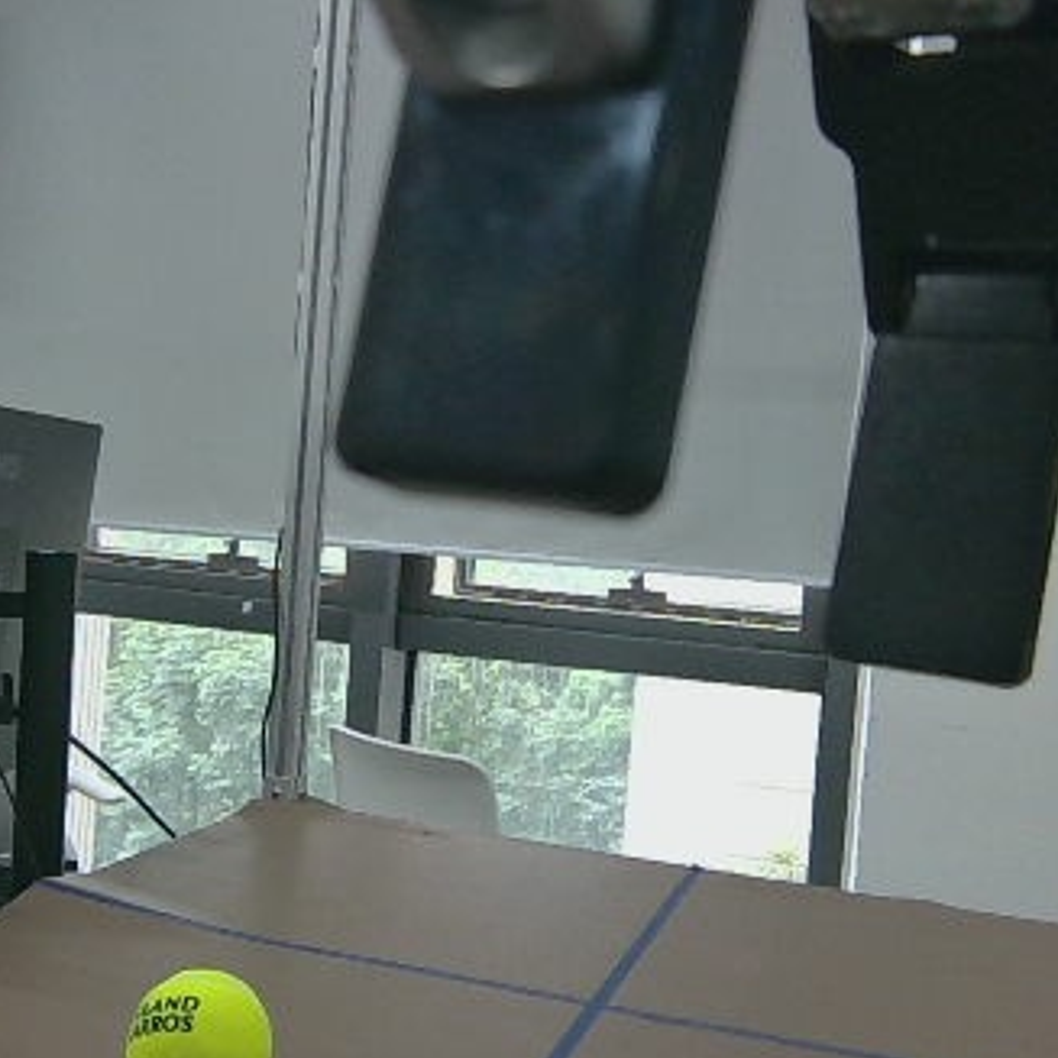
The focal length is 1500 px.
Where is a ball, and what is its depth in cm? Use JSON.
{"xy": [198, 1046], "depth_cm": 68.0}
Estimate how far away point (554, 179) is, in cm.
9.5
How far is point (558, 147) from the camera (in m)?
0.10
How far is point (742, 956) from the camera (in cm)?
102.7
